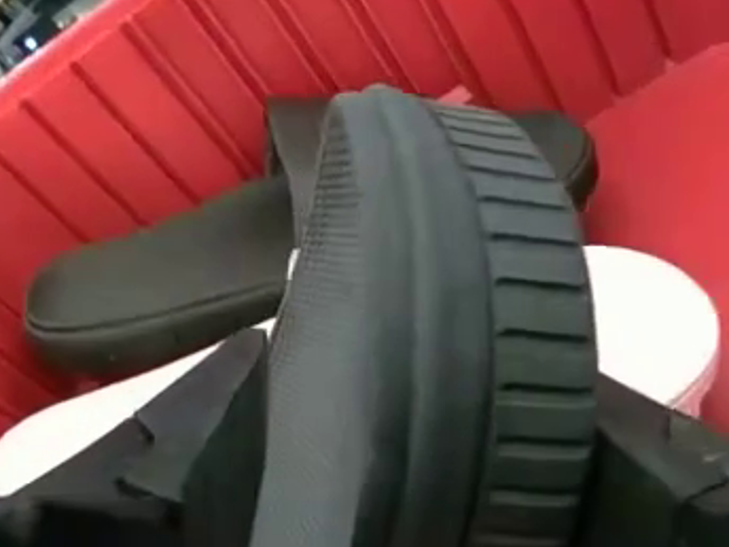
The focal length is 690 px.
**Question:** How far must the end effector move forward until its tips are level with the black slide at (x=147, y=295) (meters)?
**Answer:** 0.164

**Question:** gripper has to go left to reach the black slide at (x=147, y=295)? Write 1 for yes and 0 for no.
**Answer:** 1

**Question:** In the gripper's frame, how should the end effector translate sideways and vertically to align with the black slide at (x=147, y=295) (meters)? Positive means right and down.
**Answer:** (-0.078, 0.070)

